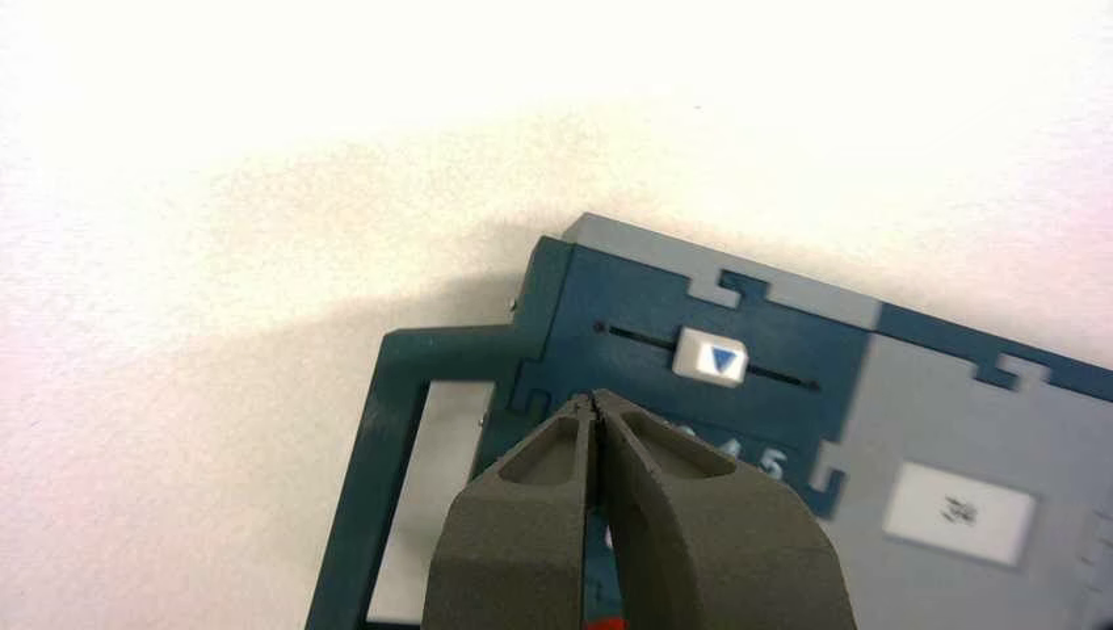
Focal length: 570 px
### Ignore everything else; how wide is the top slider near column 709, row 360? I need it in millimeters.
14 millimeters

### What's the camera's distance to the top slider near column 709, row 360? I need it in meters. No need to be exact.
0.17 meters

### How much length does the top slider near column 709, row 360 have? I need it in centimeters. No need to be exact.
2 centimeters

